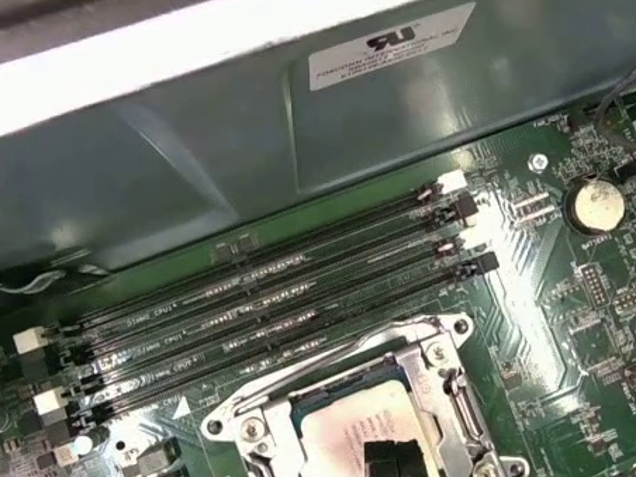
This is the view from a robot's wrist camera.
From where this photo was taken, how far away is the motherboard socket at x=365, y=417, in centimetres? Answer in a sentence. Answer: The z-distance from the camera to the motherboard socket at x=365, y=417 is 19.0 cm.
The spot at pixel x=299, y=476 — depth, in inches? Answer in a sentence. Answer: Relative to the camera, the spot at pixel x=299, y=476 sits at a depth of 7.4 in.
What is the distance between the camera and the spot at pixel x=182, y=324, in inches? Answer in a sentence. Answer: The spot at pixel x=182, y=324 is at a depth of 7.8 in.
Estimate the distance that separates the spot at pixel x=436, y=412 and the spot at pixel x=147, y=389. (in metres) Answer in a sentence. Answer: The distance of the spot at pixel x=436, y=412 from the spot at pixel x=147, y=389 is about 0.101 m.
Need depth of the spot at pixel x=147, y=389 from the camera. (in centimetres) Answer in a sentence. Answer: In camera coordinates, the spot at pixel x=147, y=389 has a depth of 19.6 cm.
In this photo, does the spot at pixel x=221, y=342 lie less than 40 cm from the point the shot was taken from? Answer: Yes.
